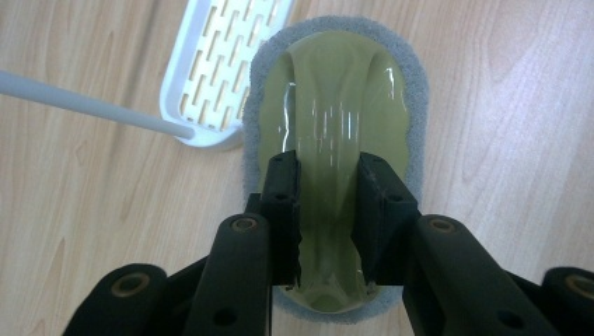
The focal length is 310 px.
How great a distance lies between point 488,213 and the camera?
0.171 m

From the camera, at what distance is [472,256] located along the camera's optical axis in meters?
0.062

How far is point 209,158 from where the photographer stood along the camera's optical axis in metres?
0.219

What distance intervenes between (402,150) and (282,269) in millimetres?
66

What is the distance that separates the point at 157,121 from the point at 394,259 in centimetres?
13.5

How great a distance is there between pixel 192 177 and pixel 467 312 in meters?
0.203

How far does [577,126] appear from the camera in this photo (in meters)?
0.161

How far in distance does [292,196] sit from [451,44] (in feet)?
0.522

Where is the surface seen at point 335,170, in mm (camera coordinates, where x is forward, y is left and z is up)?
(98, -12, -1)

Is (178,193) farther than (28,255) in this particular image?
No

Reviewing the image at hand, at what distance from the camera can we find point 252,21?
0.201 metres

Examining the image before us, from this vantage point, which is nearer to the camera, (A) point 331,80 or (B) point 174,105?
(A) point 331,80

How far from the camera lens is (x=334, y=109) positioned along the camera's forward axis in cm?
9.9

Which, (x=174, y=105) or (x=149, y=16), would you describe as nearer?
(x=174, y=105)

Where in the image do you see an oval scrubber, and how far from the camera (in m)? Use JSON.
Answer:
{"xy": [336, 90], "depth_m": 0.100}

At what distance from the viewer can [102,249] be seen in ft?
0.795

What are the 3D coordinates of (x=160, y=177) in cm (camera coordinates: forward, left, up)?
(23.0, 10.4, -0.7)

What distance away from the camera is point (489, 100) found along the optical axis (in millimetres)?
173
